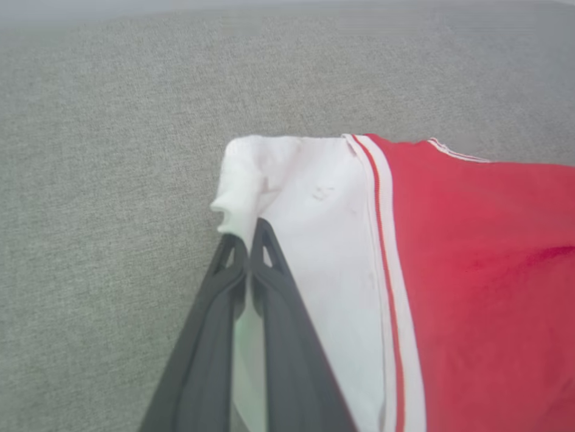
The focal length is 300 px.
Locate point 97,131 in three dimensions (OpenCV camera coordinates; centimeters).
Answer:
(-12.9, -5.7, 18.8)

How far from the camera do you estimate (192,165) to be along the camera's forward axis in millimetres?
191

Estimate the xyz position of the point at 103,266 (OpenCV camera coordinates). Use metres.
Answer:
(-0.102, 0.028, 0.156)

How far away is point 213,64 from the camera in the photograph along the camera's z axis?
23.5 centimetres

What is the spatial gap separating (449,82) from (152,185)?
0.276 metres

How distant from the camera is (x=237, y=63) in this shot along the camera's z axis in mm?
240

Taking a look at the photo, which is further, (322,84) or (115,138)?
(322,84)

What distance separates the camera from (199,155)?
0.642 ft

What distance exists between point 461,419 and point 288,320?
0.147 meters

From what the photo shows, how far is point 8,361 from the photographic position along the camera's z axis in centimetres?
13.1

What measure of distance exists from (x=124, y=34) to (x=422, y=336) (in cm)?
31.4

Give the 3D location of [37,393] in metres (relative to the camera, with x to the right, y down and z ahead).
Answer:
(-0.120, 0.086, 0.130)

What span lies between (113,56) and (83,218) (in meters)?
0.142

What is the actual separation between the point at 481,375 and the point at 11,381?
23.9 centimetres

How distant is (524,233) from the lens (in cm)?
20.6

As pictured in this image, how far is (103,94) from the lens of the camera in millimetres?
201

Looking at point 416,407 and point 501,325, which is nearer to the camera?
point 416,407

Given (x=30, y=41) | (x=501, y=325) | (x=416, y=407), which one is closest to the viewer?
(x=416, y=407)

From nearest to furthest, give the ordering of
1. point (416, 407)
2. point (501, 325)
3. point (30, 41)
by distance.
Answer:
point (416, 407)
point (501, 325)
point (30, 41)

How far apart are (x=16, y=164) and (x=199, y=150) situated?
0.115 metres

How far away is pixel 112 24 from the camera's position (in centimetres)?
23.8

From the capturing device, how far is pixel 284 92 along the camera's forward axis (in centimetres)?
23.5
